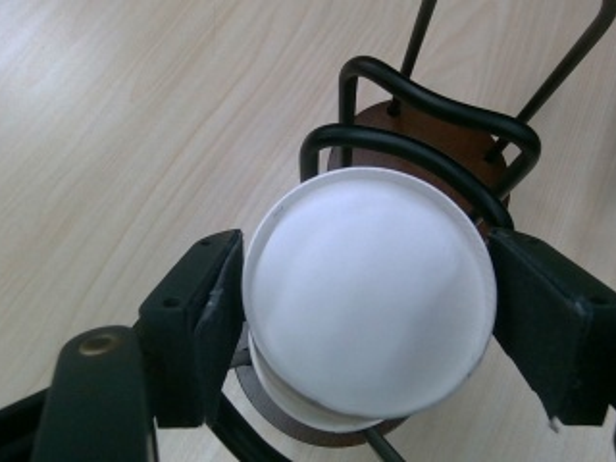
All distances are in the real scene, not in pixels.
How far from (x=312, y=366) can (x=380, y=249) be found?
0.03m

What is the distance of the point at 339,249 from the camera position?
0.08 metres

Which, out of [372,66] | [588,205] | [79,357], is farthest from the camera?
[588,205]

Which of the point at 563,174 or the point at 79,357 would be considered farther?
the point at 563,174

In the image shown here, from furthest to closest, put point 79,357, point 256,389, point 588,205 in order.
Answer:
point 588,205 > point 256,389 > point 79,357

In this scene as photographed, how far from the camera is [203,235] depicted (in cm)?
24.3

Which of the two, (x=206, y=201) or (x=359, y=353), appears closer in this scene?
(x=359, y=353)

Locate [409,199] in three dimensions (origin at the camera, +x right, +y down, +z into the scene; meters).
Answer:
(0.021, -0.007, 0.085)

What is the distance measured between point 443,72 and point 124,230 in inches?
8.93

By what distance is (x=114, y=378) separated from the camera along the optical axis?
0.196ft

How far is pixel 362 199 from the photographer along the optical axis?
3.38 inches

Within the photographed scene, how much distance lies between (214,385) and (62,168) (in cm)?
23.4

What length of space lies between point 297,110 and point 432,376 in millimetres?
222

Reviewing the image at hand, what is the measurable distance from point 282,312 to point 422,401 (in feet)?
0.10

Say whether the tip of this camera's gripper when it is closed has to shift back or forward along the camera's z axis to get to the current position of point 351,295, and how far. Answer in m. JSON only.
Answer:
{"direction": "back", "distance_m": 0.033}

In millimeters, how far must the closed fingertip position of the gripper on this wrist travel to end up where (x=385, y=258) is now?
31

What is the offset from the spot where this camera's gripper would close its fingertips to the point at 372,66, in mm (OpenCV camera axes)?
(5, -58, 13)

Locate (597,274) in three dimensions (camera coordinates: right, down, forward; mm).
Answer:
(166, 25, 230)

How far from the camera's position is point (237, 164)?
257mm

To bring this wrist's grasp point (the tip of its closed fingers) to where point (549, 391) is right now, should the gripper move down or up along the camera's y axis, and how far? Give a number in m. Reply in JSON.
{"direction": "down", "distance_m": 0.022}

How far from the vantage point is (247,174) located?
0.26 metres

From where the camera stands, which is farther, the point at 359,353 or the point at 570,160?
the point at 570,160

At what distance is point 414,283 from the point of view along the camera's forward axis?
0.264ft

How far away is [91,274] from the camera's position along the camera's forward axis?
0.24 metres

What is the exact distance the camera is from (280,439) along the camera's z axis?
0.680ft

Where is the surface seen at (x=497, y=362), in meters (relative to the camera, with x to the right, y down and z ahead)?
(0.100, 0.070, 0.216)

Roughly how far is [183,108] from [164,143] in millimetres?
27
